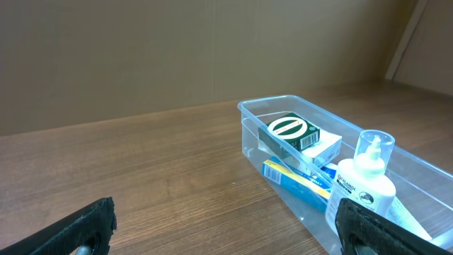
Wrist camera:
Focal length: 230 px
How far does the hand have to reach forward to get level with the bottle?
0.114m.
Quick sanity check: is the container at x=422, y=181 closer than 0.12m to the end effector tips?
No.
How much more must the gripper move forward for its fingers to be level with the green Zam-Buk box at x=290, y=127?
0.231m.
With respect to the gripper, is the green Zam-Buk box located on the left or on the right?
Right.
is the bottle on the gripper's right side
Yes.
